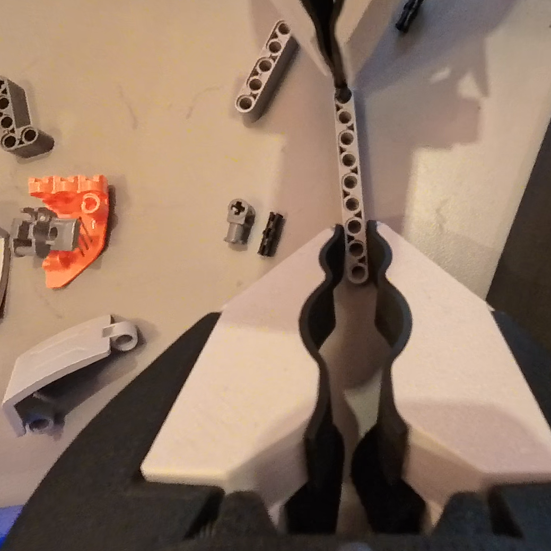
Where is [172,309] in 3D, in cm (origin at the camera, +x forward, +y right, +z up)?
(16.6, -3.5, -1.3)

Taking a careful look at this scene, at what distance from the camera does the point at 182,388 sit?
8.1 cm

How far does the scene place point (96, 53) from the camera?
0.618 feet

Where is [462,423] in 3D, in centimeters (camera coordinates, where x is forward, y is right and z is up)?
(6.5, 3.1, -2.4)

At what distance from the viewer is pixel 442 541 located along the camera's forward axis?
4.9 centimetres

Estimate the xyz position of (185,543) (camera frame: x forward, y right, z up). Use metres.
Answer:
(0.055, -0.010, -0.032)

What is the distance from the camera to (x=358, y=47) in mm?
123

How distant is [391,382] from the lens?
75 mm

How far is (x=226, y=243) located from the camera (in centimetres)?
16.4

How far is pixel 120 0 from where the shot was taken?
0.620 ft

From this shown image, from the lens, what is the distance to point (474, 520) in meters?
0.053

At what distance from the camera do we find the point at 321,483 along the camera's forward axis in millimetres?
142
